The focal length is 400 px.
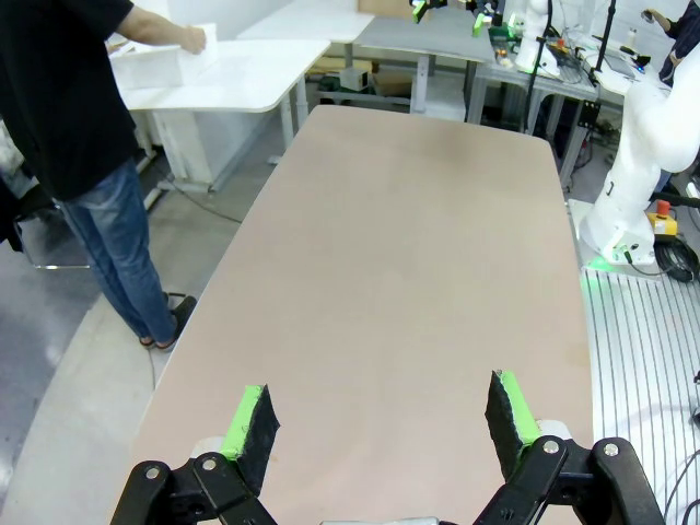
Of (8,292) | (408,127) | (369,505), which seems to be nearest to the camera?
(369,505)

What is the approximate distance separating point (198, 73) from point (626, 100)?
1.35m

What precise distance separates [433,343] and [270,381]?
0.23 meters

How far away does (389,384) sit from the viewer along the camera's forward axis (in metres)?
0.50

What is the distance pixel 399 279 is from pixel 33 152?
37.28 inches

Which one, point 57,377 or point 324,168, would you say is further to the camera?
point 57,377

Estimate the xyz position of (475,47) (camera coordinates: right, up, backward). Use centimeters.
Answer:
(63.0, 113.9, -175.4)

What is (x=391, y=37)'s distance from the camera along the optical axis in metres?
1.78

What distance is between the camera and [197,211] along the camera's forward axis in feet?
6.90

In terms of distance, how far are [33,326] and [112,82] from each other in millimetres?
1544

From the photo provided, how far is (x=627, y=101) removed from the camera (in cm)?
66.5

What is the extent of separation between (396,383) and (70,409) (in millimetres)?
1584

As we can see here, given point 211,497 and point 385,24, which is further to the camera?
point 385,24

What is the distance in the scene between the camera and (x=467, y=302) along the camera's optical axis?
0.58 metres

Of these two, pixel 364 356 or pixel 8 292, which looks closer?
pixel 364 356

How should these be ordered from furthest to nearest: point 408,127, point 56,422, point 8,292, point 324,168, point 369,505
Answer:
point 8,292, point 56,422, point 408,127, point 324,168, point 369,505

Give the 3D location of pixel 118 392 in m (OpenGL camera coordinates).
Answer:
(-0.973, -0.510, -1.403)

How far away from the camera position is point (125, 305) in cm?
134.9

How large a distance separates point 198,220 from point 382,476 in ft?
6.30

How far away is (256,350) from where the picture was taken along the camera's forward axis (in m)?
0.53

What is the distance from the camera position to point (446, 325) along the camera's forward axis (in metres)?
0.56

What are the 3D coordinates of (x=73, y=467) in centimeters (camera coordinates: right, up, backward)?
(-111.9, -79.5, -117.0)

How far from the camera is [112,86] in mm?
795
